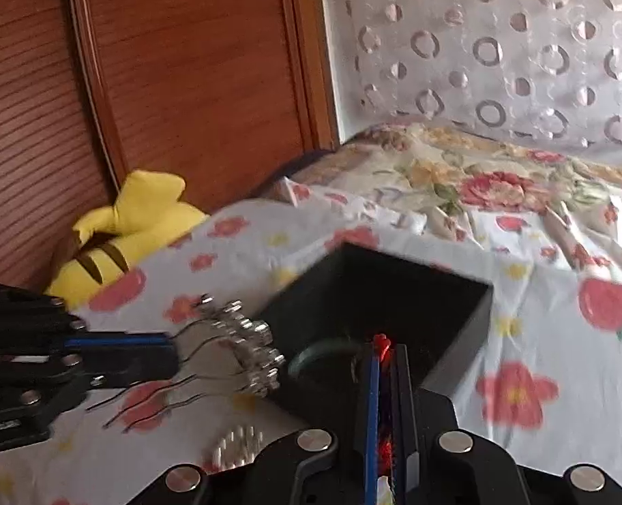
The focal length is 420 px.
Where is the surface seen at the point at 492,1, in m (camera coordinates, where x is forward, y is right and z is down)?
(1.572, 0.795, -1.186)

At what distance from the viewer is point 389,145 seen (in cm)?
131.4

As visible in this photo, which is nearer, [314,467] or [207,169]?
[314,467]

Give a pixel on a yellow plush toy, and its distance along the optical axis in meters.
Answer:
[127, 230], 0.755 meters

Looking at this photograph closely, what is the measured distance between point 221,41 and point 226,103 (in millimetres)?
178

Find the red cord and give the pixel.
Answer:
(382, 343)

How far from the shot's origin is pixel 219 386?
1.009 feet

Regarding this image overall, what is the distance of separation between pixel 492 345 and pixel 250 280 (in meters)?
0.239

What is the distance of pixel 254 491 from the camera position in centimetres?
6.5

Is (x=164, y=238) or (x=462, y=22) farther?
(x=462, y=22)

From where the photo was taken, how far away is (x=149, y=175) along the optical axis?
0.726m

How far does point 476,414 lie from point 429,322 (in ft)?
0.257

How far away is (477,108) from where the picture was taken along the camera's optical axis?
1.914 metres

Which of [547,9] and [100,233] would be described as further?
[547,9]

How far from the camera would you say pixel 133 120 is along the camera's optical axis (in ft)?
2.947

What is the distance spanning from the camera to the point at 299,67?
130.9 cm

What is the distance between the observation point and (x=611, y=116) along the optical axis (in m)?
1.507

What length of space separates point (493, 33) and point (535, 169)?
96.9 centimetres

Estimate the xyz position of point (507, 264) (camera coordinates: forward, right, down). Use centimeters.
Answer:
(36.1, 18.1, 1.1)
